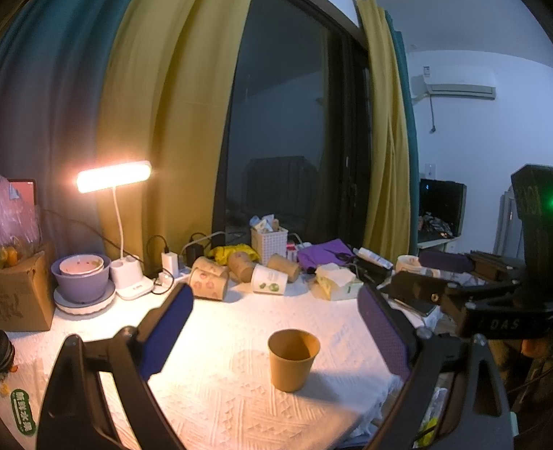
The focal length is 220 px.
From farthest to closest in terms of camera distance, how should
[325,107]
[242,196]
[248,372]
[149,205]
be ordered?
[325,107], [242,196], [149,205], [248,372]

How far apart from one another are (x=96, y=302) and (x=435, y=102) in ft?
9.275

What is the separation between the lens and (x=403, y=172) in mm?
1147

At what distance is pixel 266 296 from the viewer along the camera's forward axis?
54.1 centimetres

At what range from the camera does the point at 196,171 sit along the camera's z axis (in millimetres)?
585

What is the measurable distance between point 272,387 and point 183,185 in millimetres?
530

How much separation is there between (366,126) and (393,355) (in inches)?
55.05

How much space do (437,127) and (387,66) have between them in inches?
43.70

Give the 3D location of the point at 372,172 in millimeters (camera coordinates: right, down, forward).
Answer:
(550, -299, 1169)

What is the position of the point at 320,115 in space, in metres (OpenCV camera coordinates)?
(0.261, -0.652, 1.192)

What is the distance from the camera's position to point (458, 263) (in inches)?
6.41

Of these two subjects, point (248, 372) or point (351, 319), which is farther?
point (351, 319)

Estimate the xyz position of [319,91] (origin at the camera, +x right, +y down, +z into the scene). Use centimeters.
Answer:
(26.3, -81.1, 115.8)

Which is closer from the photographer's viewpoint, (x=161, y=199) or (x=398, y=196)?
(x=161, y=199)

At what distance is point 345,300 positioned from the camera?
520 mm

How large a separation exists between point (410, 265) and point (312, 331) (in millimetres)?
347

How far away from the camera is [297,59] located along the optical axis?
0.972 meters

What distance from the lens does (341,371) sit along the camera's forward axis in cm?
29.2

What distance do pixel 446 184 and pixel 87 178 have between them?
216.6 cm

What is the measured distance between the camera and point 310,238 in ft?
4.209

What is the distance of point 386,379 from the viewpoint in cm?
25.9

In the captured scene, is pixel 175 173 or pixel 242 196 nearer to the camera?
pixel 175 173

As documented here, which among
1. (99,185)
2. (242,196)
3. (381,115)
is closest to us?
(99,185)
